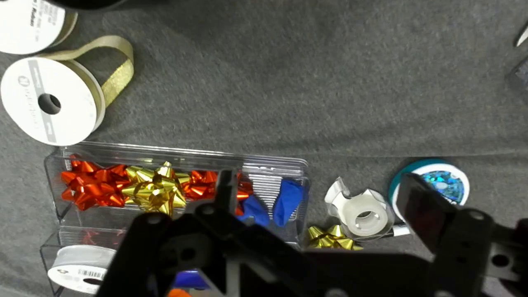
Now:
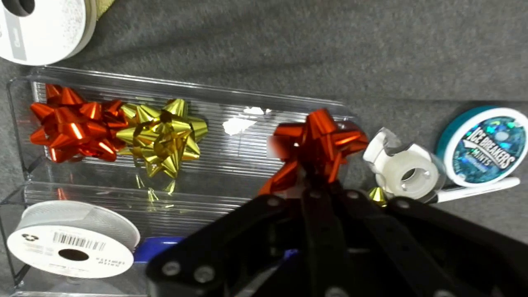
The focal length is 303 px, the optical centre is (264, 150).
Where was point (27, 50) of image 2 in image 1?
[56, 136]
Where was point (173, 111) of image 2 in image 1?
[163, 173]
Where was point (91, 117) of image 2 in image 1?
[103, 180]
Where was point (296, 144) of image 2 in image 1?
moved
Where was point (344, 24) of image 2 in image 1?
[296, 102]
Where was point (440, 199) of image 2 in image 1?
[395, 233]
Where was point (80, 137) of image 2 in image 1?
[96, 193]
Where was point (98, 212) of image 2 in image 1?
[109, 253]
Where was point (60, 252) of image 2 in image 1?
[84, 280]
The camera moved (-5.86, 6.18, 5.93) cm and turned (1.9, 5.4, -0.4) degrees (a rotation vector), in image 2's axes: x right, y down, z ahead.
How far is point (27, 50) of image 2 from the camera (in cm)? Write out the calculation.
In image 1: (56, 136)
Lens distortion: small
Without the rotation = (56, 136) rotated by (-1.9, -5.4, 0.4) degrees = (11, 144)
Disparity in y = 144 - 50 = 94 px
Pixels from centre = 144 - 150 = -6 px
Depth = (focal length · move down - pixels from centre · move ahead) / disparity = (303 · 6.18 - (-6) · 5.93) / 94 = (1872.54 - (-35.58)) / 94 = 1908.12 / 94 = 20.3 cm
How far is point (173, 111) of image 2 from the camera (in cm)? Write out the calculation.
In image 1: (163, 173)
Lens distortion: small
Without the rotation = (163, 173) rotated by (-1.9, -5.4, 0.4) degrees = (130, 183)
Disparity in y = 183 - 111 = 72 px
Pixels from centre = 183 - 150 = 33 px
Depth = (focal length · move down - pixels from centre · move ahead) / disparity = (303 · 6.18 - 33 · 5.93) / 72 = (1872.54 - 195.69) / 72 = 1676.85 / 72 = 23.3 cm
